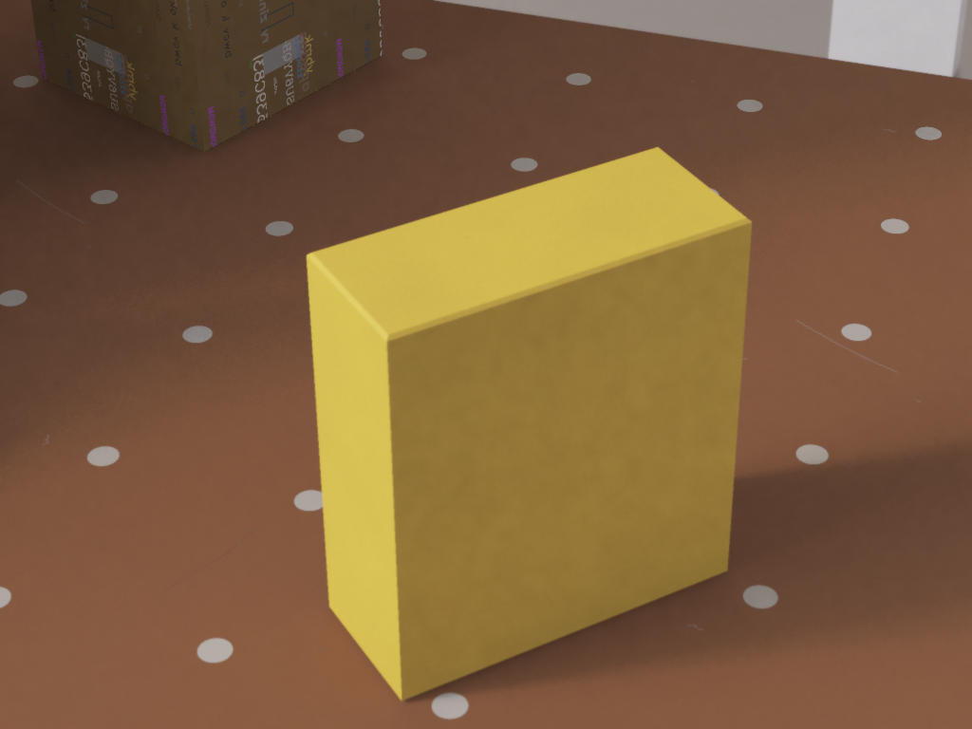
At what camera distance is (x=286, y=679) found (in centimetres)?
47.6

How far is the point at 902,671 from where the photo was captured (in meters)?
0.48

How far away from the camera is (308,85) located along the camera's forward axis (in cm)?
67.7

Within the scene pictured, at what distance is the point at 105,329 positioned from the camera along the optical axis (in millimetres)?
581

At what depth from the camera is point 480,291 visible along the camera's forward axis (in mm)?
427

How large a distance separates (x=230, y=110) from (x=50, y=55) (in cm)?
6.6

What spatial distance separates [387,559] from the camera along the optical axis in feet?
1.48

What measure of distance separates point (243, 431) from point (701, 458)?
125mm

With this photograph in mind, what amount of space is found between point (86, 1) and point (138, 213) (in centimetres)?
7.2

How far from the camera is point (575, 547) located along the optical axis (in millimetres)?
472

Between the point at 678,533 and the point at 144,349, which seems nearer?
the point at 678,533

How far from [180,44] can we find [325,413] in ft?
0.69

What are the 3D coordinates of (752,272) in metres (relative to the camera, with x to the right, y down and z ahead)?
(0.071, -0.024, 0.600)

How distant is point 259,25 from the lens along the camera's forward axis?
2.133ft

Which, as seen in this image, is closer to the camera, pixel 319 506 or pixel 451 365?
pixel 451 365

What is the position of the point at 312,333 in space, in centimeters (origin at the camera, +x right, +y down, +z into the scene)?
(-3.4, -0.6, 45.0)

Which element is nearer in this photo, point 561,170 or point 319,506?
point 319,506
